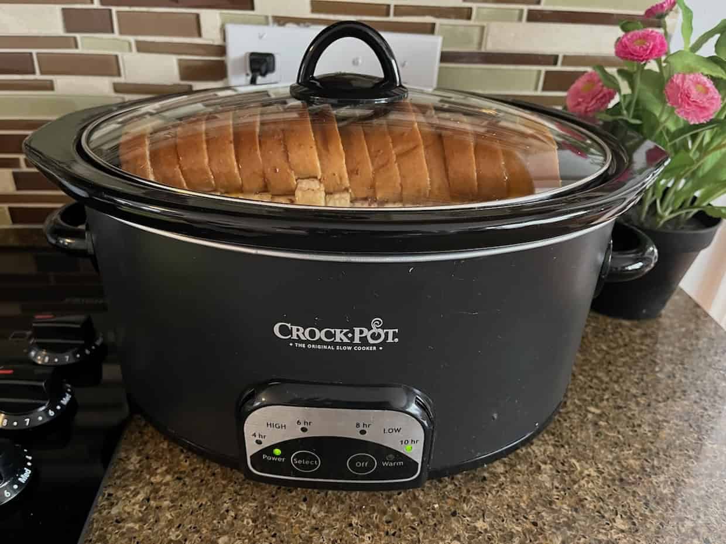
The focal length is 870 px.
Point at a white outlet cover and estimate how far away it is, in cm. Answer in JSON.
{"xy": [333, 57], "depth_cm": 74.7}
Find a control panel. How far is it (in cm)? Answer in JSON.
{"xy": [335, 435], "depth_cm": 50.7}
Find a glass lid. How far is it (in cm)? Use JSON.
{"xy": [347, 147], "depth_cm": 52.6}
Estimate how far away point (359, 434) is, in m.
0.506
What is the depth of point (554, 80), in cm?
80.0
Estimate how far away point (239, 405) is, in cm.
51.1
